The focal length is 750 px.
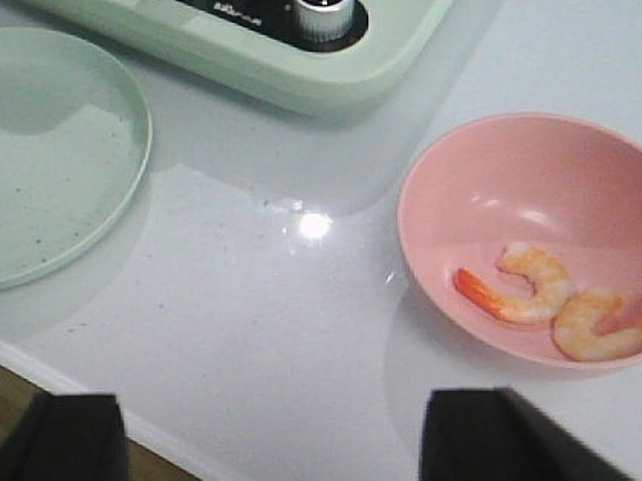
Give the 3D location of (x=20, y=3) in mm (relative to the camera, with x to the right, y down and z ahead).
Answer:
(-202, -159, 495)

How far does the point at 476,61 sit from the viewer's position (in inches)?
18.91

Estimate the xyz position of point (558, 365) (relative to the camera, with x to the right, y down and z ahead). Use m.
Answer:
(0.092, 0.049, 0.305)

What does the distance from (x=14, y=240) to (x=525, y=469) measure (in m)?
0.348

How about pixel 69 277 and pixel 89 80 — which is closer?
pixel 69 277

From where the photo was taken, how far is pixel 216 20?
405 millimetres

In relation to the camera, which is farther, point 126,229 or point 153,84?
point 153,84

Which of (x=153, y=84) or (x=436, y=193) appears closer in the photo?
(x=436, y=193)

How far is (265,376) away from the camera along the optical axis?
361 mm

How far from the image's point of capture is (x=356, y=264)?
0.397 meters

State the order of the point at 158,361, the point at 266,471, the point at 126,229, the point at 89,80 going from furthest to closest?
the point at 89,80
the point at 126,229
the point at 158,361
the point at 266,471

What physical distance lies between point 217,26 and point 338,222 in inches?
4.87

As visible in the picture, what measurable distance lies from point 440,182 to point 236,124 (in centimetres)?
13.4

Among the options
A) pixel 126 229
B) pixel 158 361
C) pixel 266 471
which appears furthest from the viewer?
pixel 126 229

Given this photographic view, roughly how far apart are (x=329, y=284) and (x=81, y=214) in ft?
0.454

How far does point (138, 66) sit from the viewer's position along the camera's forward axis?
46.5 cm

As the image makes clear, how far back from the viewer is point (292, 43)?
0.397 m

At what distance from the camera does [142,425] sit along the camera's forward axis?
0.345 metres

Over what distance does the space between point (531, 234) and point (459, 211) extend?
40mm

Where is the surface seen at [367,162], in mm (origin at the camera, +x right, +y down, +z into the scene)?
(26, -45, 434)

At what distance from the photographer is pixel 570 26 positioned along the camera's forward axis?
0.502 meters

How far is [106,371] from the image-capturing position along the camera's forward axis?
35.7cm

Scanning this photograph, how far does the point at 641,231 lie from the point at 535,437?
0.306 meters
